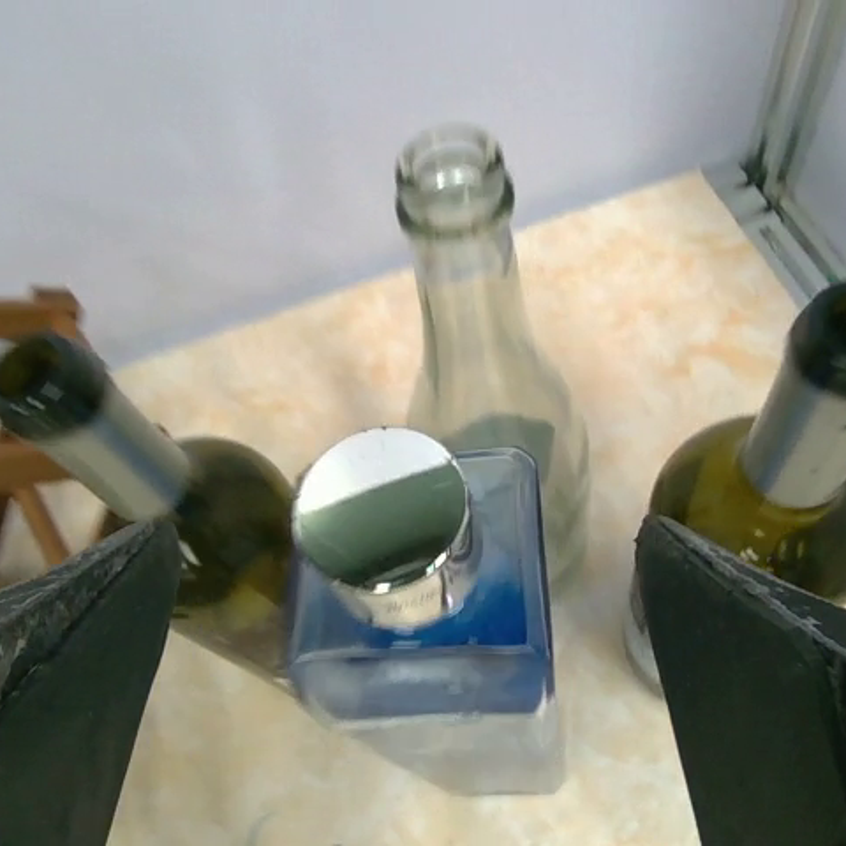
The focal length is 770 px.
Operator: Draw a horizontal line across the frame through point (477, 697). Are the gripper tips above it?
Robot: yes
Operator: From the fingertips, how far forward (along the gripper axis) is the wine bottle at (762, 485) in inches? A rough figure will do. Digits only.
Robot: 2
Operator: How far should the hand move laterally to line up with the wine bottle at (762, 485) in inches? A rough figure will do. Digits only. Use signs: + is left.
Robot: -4
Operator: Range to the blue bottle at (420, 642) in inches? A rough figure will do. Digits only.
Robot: 7
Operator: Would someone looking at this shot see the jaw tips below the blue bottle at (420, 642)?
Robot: no
